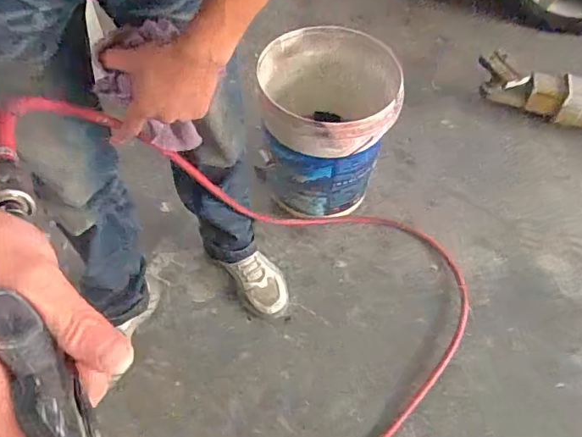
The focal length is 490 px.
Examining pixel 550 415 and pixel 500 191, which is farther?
pixel 500 191

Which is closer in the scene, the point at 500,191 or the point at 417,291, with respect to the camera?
the point at 417,291

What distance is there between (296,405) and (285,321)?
0.180 metres

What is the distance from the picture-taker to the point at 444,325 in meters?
1.122

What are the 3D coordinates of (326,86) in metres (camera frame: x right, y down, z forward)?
(0.086, -0.318, 1.190)

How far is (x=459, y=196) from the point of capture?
1.354m

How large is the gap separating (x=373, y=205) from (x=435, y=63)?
614 millimetres

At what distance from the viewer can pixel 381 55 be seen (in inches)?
43.07

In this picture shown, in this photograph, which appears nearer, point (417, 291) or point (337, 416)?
point (337, 416)

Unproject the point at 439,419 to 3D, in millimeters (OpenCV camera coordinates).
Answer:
(306, 416, 1013)

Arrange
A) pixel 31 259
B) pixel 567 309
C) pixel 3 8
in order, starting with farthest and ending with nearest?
1. pixel 567 309
2. pixel 3 8
3. pixel 31 259

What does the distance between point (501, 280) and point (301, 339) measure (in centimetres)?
51.2

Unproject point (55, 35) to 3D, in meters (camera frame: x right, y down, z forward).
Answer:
(-0.271, -0.210, 0.567)

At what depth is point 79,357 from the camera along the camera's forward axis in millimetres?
221

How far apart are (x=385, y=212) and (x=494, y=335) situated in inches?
15.46

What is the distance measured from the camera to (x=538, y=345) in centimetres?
109.2

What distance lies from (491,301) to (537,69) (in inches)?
31.86

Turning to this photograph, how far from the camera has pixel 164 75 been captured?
506 mm

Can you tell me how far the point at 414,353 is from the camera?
42.42 inches

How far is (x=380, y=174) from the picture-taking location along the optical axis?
1.339 metres

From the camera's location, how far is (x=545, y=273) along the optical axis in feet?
3.884

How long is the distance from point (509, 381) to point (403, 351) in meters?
0.233

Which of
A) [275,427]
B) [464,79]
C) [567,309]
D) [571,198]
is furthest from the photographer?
[464,79]
